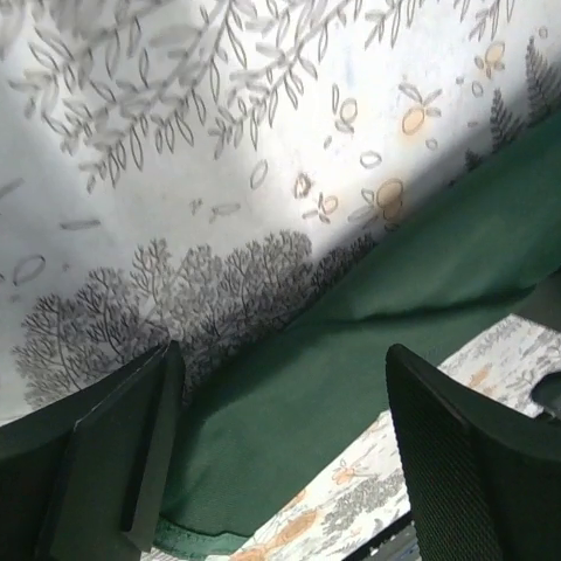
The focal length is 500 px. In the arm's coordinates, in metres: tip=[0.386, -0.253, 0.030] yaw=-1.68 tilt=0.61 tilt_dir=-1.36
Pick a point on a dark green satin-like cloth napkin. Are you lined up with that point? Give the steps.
Dark green satin-like cloth napkin: at (285, 406)
Going straight down, the gripper lands at: (249, 314)
Error right in the picture ≈ 0.001 m
Error up in the picture ≈ -0.025 m
Picture right, in the arm's axes = (cos(yaw), sin(yaw)) = (cos(-1.68), sin(-1.68)) = (-0.109, -0.994)
Picture up, in the arm's axes = (-sin(yaw), cos(yaw)) = (0.994, -0.109)
Move = error right × picture right + error up × picture up = 0.001 × (-0.109, -0.994) + (-0.025) × (0.994, -0.109) = (-0.025, 0.002) m
Target = tip + move = (0.386, -0.253) + (-0.025, 0.002) = (0.361, -0.251) m
Distance to move = √((-0.025)² + 0.002²) = 0.025 m
Lined up (within 0.02 m)? 0.025 ≥ 0.02, so no
